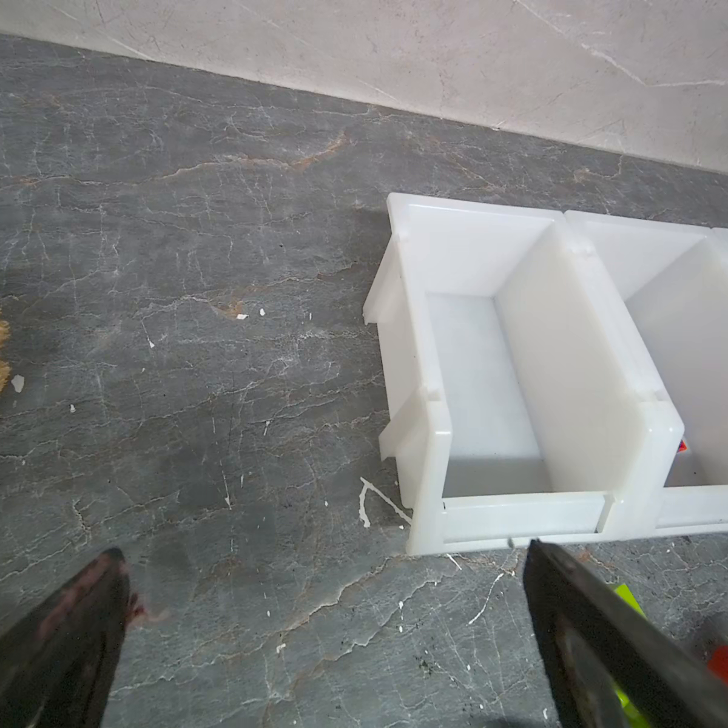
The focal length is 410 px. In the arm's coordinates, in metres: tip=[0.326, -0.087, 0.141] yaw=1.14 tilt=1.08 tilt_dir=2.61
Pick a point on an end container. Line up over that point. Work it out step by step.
End container: pixel (563, 353)
Going straight down, the gripper lands at: (285, 616)
Offset right in the picture ≈ 0.157 m
Offset up in the picture ≈ 0.126 m
Picture right, in the arm's axes = (cos(yaw), sin(yaw)) = (cos(1.14), sin(1.14)) = (0.418, 0.909)
Picture up, in the arm's axes = (-sin(yaw), cos(yaw)) = (-0.909, 0.418)
Move = offset right · picture right + offset up · picture up = 0.157 · (0.418, 0.909) + 0.126 · (-0.909, 0.418) = (-0.049, 0.195) m
New position = tip + move = (0.326, -0.087) + (-0.049, 0.195) = (0.277, 0.108) m
Distance to move = √((-0.049)² + 0.195²) = 0.201 m
Already lined up (within 0.02 m)? 0.201 ≥ 0.02, so no
